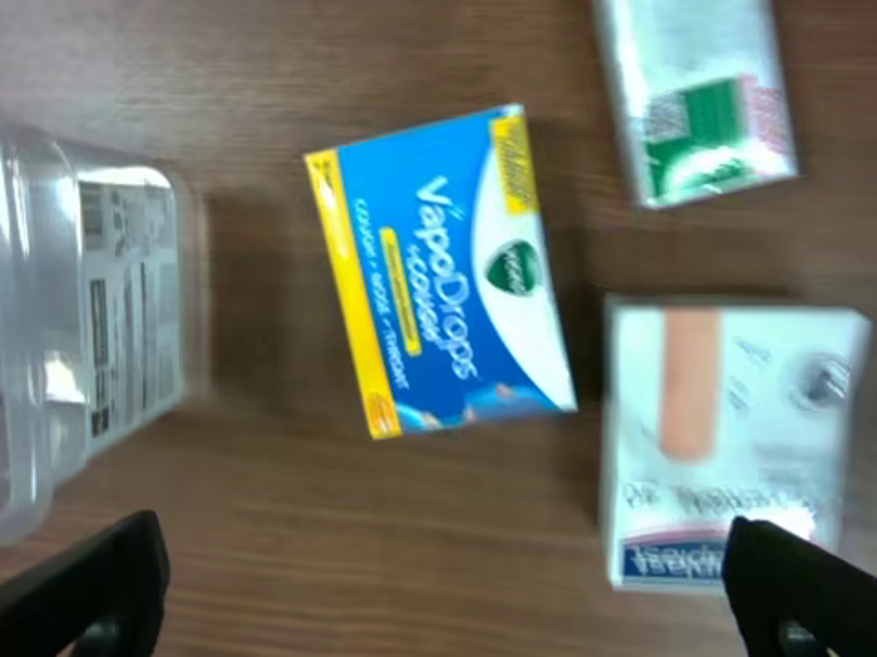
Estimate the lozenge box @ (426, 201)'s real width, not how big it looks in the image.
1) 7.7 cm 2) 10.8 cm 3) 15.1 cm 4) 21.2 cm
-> 1) 7.7 cm
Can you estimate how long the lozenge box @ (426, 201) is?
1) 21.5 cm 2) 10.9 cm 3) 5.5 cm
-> 2) 10.9 cm
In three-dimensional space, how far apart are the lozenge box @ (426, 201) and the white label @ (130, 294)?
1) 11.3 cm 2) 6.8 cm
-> 1) 11.3 cm
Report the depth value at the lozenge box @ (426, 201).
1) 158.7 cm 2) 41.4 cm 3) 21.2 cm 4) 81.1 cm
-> 3) 21.2 cm
